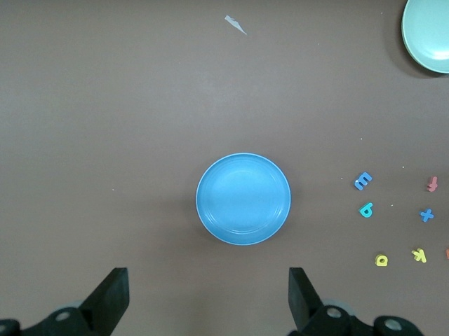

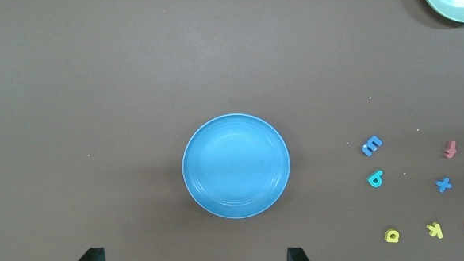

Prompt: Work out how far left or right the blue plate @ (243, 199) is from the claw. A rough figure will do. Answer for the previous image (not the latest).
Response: 5 centimeters to the right.

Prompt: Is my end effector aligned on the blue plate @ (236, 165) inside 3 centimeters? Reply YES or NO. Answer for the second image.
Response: NO.

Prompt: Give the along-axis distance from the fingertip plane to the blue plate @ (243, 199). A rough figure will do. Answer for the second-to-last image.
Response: 42 centimeters.

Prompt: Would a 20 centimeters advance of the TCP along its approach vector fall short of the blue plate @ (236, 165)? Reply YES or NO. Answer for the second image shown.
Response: YES.

